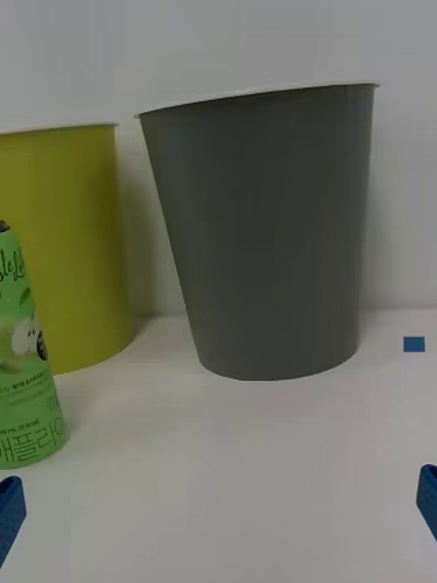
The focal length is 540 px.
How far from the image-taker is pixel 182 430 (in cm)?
39.9

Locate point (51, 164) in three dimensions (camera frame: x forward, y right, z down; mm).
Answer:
(475, -146, -110)

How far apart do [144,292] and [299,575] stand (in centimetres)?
47.0

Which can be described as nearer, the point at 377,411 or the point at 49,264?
the point at 377,411

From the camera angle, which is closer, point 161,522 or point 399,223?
point 161,522

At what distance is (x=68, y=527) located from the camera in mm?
305

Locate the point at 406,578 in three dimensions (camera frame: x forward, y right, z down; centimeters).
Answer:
(24.0, 8.8, 13.5)

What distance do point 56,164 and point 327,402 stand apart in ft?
1.008

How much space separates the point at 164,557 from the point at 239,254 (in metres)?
0.235

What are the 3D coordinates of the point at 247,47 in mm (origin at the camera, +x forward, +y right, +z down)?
(554, 29, -244)

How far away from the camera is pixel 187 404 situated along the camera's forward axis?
43.8 cm

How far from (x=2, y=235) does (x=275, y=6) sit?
1.191ft

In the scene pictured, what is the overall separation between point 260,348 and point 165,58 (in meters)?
0.328

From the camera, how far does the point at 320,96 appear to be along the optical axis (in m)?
0.389

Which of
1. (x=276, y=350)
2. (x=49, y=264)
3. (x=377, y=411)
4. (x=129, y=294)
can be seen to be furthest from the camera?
(x=129, y=294)

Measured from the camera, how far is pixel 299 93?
0.383 metres

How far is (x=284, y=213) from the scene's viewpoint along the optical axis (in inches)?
16.31

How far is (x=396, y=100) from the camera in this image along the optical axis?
0.539 metres

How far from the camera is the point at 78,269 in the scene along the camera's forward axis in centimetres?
51.7

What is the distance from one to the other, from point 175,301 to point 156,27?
30.1 centimetres

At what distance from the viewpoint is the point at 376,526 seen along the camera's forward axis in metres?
0.276

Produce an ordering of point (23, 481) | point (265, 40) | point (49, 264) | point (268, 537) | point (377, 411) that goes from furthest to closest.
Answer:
point (265, 40), point (49, 264), point (377, 411), point (23, 481), point (268, 537)

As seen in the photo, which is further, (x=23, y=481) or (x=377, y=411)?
(x=377, y=411)
